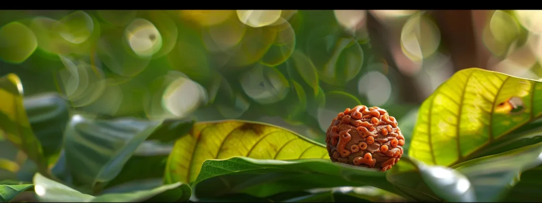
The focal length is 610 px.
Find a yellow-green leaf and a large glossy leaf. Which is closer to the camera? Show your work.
Yellow-green leaf: at (235, 146), depth ≈ 18.6 cm
Large glossy leaf: at (294, 169), depth ≈ 15.9 cm
Comparison: 15.9 < 18.6
Closer to the camera: large glossy leaf
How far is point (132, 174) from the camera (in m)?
0.205
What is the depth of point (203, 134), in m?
0.187
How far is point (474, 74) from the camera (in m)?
0.175
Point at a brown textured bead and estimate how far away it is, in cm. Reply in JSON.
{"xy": [364, 138], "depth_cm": 18.1}
